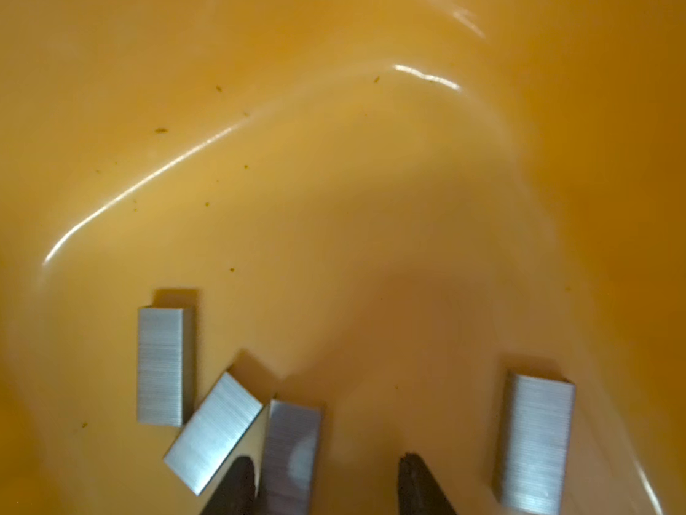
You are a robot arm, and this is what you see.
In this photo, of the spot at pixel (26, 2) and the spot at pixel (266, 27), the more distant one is the spot at pixel (266, 27).
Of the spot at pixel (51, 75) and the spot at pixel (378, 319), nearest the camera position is the spot at pixel (51, 75).
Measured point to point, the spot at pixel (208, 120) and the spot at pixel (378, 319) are 2.4 in apart.
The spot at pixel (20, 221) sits 3.7 in from the camera.
